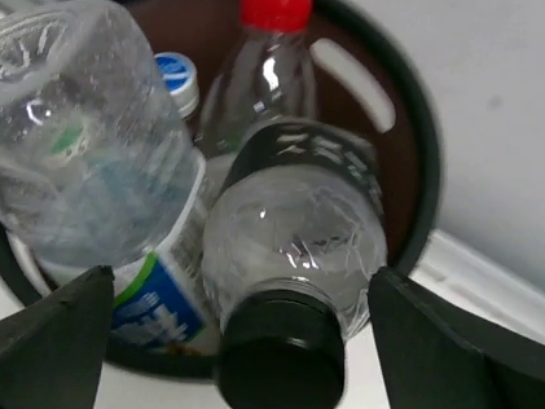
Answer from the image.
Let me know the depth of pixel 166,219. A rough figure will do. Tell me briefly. Depth: 0.17m.
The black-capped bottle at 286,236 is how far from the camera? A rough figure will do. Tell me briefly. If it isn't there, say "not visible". Its depth is about 0.16m.
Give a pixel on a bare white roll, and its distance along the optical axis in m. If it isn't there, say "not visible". not visible
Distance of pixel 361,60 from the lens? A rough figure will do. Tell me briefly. About 0.25m.
